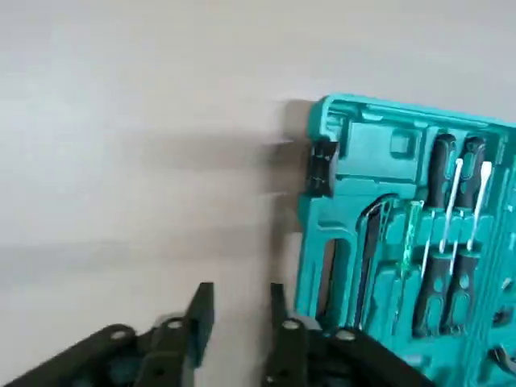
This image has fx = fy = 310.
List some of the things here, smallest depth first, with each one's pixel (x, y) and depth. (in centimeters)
1. green voltage tester screwdriver: [415, 206], 32.5 cm
2. teal plastic tool case: [406, 217], 32.6 cm
3. green voltage tester screwdriver: [476, 172], 34.0 cm
4. black handled screwdriver: [430, 303], 35.1 cm

